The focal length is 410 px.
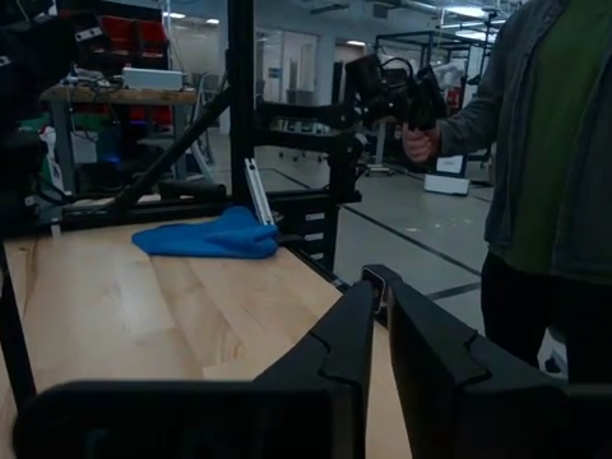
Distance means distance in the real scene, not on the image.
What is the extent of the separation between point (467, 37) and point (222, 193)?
501.5cm

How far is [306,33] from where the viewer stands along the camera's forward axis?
486.2cm

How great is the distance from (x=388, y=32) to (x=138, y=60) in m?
2.871

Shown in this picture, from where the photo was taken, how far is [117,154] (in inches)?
117.57

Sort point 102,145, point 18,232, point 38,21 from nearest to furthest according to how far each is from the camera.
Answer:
point 38,21 → point 18,232 → point 102,145

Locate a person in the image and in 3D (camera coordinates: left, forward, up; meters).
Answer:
[601, 166], at (-0.437, 0.566, 0.094)

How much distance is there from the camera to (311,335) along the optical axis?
0.245ft

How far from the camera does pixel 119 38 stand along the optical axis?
3610 millimetres

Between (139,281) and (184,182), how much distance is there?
0.351m

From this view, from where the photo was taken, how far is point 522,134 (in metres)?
0.671

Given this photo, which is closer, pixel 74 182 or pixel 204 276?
pixel 204 276

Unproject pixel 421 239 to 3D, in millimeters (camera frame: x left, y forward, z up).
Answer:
(-950, 3312, -78)

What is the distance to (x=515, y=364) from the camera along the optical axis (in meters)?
0.061

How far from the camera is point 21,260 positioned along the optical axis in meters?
0.585

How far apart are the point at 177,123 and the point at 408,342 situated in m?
2.579

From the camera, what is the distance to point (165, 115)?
2.728 m

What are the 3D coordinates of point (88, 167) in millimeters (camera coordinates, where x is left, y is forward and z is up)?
(1393, 2815, 399)

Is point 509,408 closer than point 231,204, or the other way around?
point 509,408
